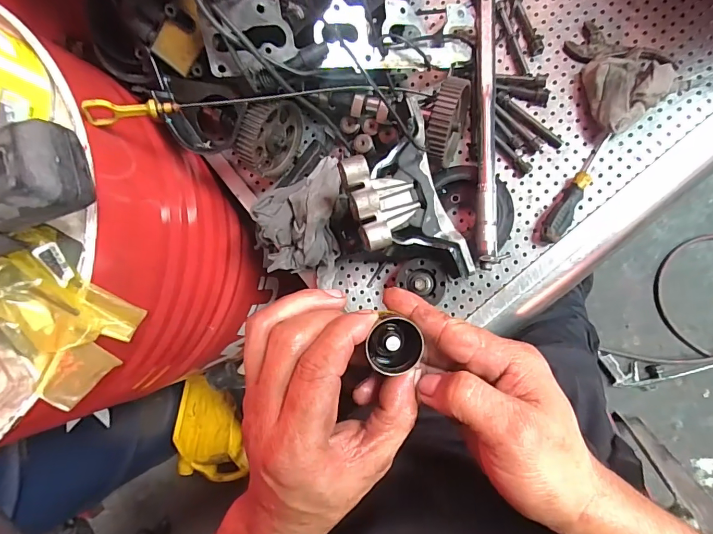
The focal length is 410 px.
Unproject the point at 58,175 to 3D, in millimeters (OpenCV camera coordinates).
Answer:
(-250, -78, 376)

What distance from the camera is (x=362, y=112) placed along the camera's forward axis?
580mm

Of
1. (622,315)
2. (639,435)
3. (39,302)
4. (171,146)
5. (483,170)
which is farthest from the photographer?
(622,315)

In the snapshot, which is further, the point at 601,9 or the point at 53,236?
the point at 601,9

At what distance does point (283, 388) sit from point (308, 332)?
30mm

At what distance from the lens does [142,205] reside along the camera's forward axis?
552 millimetres

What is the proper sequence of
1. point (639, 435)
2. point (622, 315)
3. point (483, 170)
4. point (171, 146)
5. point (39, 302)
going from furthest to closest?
1. point (622, 315)
2. point (639, 435)
3. point (171, 146)
4. point (483, 170)
5. point (39, 302)

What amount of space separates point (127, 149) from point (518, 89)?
0.544 meters

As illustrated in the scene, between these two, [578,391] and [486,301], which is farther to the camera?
[486,301]

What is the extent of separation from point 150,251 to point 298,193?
0.662 feet

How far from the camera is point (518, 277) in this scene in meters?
0.563

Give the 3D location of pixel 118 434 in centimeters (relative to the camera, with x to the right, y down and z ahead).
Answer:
(-59.5, 42.5, 110.5)

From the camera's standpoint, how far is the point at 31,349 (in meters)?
0.468

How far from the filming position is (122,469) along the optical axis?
1152 mm

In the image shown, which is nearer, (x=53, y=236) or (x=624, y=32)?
(x=53, y=236)

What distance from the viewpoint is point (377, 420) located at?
22.6cm

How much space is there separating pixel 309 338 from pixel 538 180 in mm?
484

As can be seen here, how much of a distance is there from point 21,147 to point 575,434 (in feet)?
1.482

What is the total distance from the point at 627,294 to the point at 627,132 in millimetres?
719

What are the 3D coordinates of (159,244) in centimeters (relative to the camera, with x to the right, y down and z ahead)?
(-25.2, -2.9, 56.1)

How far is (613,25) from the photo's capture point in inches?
22.07

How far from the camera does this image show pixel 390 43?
1.809ft

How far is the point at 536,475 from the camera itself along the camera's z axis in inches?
7.24
